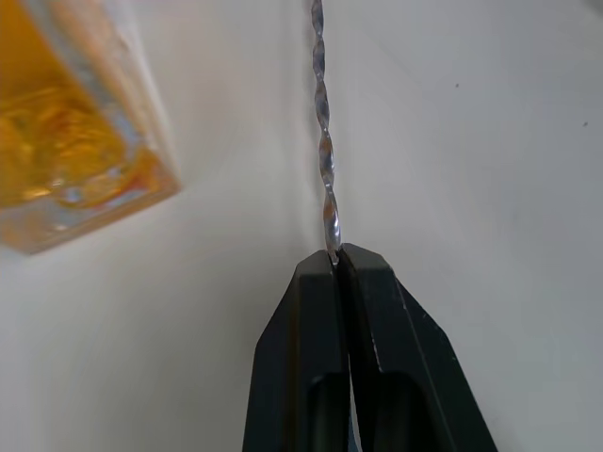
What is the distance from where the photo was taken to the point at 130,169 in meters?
0.11

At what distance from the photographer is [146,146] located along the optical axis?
0.11 meters

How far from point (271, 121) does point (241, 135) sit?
0.040 feet

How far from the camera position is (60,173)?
0.333ft

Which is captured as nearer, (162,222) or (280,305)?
(280,305)

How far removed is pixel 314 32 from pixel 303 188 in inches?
2.95

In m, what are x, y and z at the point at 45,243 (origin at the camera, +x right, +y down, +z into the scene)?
(-0.083, 0.007, 0.121)

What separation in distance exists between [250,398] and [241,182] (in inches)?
3.27

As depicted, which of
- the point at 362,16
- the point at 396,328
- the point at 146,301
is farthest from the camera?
the point at 362,16

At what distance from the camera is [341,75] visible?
0.14 metres

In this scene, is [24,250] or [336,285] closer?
[336,285]

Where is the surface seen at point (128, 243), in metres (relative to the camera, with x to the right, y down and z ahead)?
(-0.057, 0.007, 0.123)

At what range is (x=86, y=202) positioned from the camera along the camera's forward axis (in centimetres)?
11.2

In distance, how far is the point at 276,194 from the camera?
0.413ft

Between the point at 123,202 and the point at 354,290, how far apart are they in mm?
84

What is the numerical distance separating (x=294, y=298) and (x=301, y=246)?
4.6cm

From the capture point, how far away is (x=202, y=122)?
142 mm

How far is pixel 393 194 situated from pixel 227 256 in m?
0.06

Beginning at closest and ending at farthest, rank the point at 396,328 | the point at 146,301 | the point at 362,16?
the point at 396,328 < the point at 146,301 < the point at 362,16

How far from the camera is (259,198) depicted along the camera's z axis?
0.13 m

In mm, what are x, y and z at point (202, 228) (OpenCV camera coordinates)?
(-32, 2, 123)

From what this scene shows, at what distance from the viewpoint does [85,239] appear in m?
0.12

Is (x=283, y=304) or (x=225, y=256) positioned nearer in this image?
(x=283, y=304)
